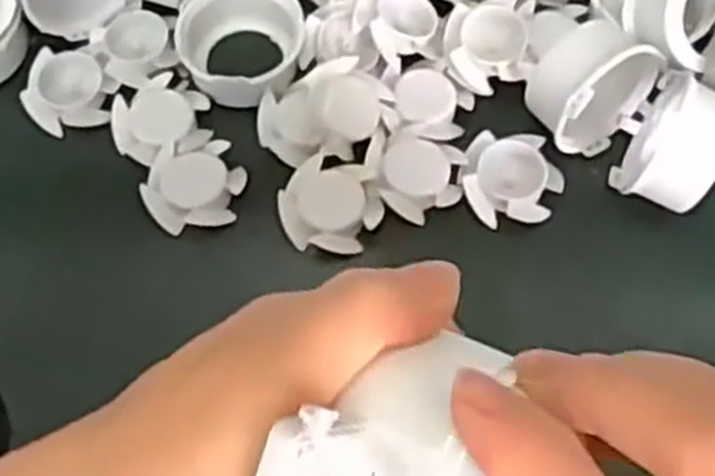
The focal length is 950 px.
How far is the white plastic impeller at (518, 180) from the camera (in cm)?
39.1
